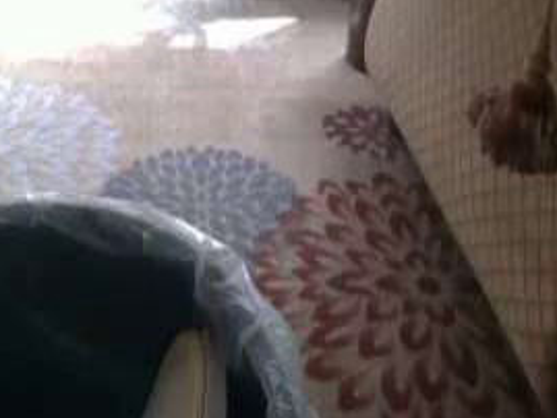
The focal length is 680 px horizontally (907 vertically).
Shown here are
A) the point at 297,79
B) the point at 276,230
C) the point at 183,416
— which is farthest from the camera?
the point at 297,79

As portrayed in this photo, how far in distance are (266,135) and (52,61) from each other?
23.28 inches

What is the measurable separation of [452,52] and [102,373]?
0.94 m

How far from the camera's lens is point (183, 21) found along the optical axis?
75.36 inches

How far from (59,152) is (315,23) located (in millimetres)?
917

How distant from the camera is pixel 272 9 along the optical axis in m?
2.03

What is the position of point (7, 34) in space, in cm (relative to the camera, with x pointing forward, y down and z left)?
(174.4, -34.0, 70.3)

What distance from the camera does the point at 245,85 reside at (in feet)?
5.25

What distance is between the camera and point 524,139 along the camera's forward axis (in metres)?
0.58

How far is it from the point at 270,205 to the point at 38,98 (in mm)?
602

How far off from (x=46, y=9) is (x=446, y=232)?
1.28m

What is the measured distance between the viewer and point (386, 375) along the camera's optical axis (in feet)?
2.97

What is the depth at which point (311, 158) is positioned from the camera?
134.6 cm

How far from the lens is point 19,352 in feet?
0.79

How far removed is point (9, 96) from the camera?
1.47 meters

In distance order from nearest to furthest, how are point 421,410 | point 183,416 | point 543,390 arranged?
point 183,416, point 543,390, point 421,410

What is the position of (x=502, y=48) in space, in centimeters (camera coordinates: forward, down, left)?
(94.7, -16.4, -30.6)

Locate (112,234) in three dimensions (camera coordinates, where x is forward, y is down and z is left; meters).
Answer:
(0.228, 0.007, 0.056)

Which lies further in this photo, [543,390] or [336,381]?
[336,381]

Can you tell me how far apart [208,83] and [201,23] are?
0.36 meters

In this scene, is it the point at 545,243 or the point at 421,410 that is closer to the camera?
the point at 545,243

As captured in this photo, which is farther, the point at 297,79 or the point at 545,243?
the point at 297,79

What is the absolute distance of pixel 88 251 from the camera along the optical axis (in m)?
0.23
